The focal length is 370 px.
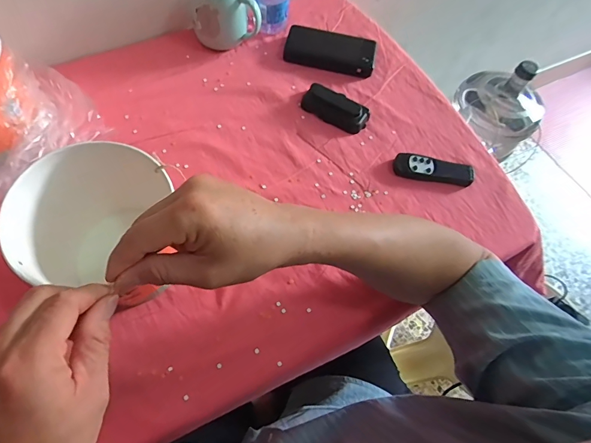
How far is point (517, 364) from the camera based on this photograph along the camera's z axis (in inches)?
12.14

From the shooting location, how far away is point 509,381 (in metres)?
0.303

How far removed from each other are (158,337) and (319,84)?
18.18 inches

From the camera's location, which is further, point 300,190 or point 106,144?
point 300,190

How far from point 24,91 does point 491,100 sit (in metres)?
1.378

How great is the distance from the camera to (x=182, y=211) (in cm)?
23.6

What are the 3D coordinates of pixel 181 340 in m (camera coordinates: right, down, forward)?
(-0.136, 0.141, 0.427)

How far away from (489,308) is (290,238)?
0.201 metres

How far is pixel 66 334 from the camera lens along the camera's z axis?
21.5 cm

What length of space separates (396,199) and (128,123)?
0.424 metres

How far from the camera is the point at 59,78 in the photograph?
0.525 meters

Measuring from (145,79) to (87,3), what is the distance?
148mm

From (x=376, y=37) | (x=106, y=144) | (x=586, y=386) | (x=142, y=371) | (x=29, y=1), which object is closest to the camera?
(x=586, y=386)

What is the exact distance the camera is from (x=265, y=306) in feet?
1.498

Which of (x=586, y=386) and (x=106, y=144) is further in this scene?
(x=106, y=144)

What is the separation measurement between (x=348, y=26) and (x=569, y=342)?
63.1 centimetres

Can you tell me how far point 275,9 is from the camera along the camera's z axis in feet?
2.078

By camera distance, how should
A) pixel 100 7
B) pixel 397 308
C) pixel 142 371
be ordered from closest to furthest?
pixel 142 371, pixel 397 308, pixel 100 7

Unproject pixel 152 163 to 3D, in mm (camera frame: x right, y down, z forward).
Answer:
(-150, -61, 377)

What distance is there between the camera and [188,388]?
40.6 centimetres

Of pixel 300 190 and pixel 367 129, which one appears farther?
pixel 367 129

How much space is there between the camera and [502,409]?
11.42 inches

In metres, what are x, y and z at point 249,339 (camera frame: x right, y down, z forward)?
(-0.055, 0.142, 0.438)
